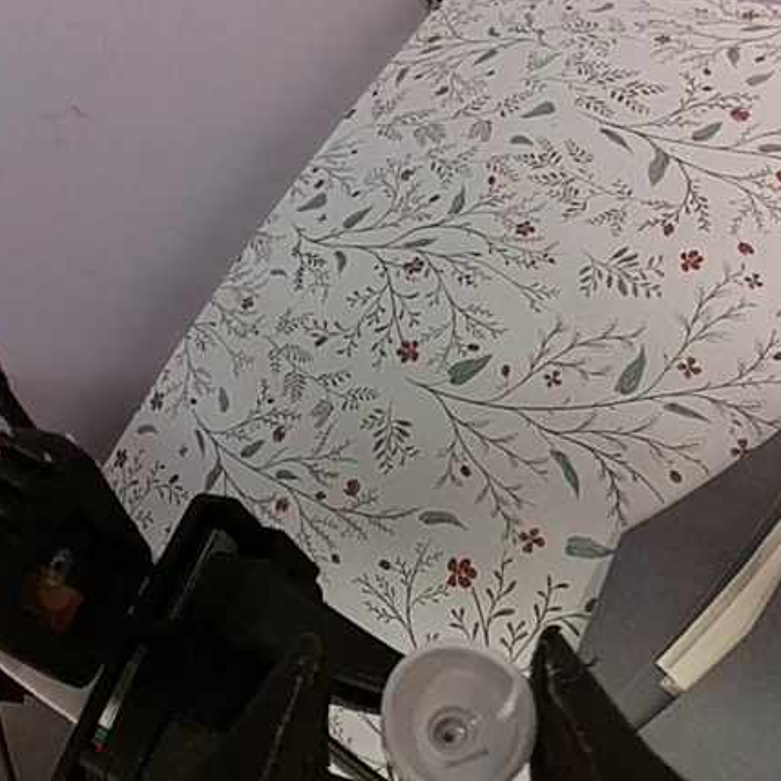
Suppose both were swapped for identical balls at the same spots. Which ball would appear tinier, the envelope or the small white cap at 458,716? the envelope
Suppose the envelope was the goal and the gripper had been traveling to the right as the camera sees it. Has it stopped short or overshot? stopped short
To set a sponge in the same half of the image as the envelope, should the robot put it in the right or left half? right
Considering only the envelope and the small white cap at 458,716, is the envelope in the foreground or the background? the background
